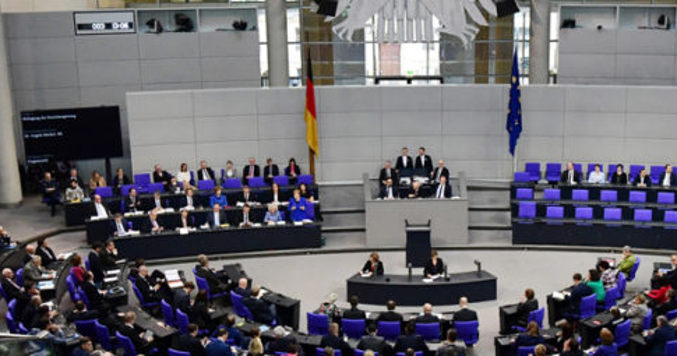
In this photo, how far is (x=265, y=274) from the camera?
58.3 feet

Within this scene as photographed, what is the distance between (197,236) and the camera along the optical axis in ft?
61.6

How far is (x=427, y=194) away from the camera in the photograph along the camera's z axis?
19.2m

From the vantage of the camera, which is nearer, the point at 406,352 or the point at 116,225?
the point at 406,352

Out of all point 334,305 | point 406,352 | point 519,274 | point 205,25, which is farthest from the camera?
point 205,25

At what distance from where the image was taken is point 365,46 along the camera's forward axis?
25.1 meters

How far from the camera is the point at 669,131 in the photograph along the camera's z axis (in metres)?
20.9

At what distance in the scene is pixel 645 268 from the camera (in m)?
17.3

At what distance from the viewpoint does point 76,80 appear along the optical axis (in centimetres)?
2367

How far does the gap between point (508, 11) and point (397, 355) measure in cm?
986

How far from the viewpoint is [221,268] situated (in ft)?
56.8

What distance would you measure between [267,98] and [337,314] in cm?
929

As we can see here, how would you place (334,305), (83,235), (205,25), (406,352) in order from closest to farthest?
(406,352) → (334,305) → (83,235) → (205,25)

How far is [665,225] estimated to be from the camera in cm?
1788

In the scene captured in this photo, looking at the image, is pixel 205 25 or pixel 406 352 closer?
pixel 406 352

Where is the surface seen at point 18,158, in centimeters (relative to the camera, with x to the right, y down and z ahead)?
(-815, -49, 2403)

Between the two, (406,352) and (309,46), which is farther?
(309,46)

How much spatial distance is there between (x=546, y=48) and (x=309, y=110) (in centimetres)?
651

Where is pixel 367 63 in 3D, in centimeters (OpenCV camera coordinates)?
(84, -316, 2508)

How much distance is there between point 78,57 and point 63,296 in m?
9.01

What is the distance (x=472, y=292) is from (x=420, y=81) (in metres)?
10.6

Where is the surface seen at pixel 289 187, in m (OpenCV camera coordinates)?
(-1.08, 0.22, 20.70)

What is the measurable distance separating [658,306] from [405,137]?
31.3ft
